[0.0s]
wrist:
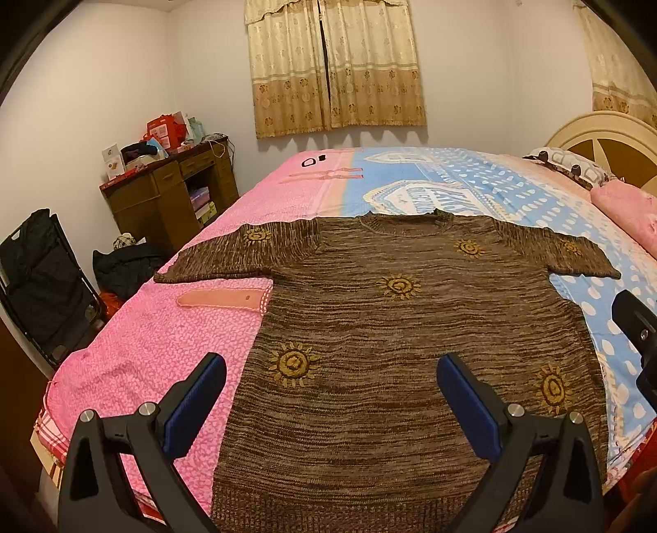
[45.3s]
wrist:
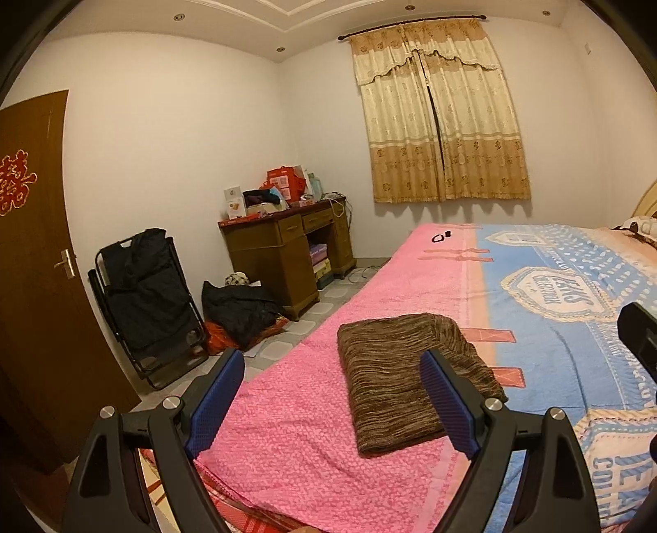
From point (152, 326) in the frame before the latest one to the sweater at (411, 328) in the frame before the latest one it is 0.312 m.
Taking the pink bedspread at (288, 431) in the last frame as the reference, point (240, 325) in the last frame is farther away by 1.208 m.
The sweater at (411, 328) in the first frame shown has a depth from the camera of 0.236 m.
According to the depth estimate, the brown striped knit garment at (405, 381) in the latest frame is 0.304 m from the camera.
